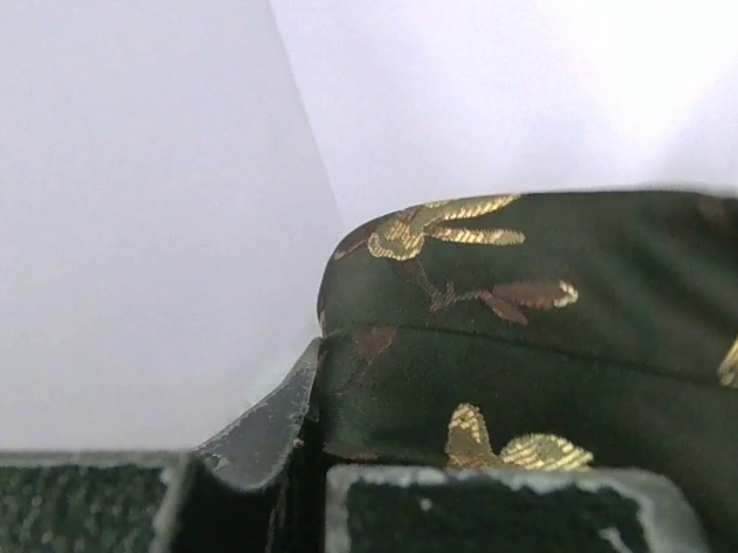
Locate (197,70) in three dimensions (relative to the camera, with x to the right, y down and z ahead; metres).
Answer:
(-0.182, -0.219, 0.626)

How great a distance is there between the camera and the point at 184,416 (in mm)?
679

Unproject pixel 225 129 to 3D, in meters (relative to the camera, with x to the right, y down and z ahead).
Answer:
(-0.163, -0.166, 0.669)

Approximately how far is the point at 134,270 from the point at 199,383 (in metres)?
0.16

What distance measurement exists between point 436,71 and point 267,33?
0.704 ft

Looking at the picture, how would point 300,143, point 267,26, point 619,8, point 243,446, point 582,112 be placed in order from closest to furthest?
point 243,446, point 619,8, point 582,112, point 267,26, point 300,143

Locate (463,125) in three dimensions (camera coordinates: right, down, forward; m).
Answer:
(0.104, -0.166, 0.651)

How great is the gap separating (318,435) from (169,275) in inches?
23.17

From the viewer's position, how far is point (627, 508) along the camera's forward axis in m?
0.03

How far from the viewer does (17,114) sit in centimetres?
48.8

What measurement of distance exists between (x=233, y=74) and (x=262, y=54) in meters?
0.05

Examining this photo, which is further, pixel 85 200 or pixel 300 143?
pixel 300 143

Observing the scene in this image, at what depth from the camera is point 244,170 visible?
0.70 meters

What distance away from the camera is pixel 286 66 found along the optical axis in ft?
2.39

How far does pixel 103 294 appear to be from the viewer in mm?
576

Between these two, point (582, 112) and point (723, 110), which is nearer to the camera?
point (723, 110)

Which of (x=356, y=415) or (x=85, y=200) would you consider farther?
(x=85, y=200)

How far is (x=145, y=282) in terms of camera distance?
0.61 metres

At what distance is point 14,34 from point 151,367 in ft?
1.11

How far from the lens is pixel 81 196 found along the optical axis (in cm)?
54.5

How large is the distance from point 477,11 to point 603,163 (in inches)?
7.62

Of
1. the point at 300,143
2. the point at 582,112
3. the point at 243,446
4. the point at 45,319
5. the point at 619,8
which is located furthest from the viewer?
the point at 300,143

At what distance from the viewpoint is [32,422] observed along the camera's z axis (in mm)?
537
